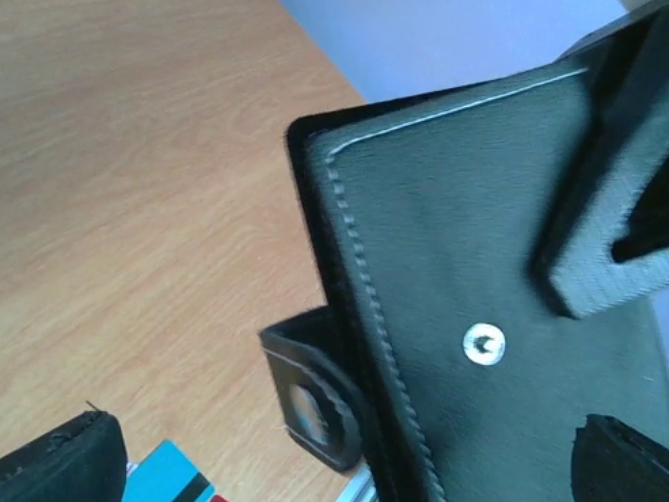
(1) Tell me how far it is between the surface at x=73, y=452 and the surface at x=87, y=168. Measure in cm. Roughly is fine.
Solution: Around 43 cm
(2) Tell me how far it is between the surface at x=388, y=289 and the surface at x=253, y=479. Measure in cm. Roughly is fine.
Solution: Around 36 cm
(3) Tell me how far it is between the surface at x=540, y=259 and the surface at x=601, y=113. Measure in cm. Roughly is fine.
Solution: Around 4 cm
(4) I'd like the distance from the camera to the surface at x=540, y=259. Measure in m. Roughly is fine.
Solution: Around 0.12 m
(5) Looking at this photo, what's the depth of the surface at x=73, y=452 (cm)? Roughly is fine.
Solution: Around 8 cm
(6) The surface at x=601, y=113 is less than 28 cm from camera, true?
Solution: Yes
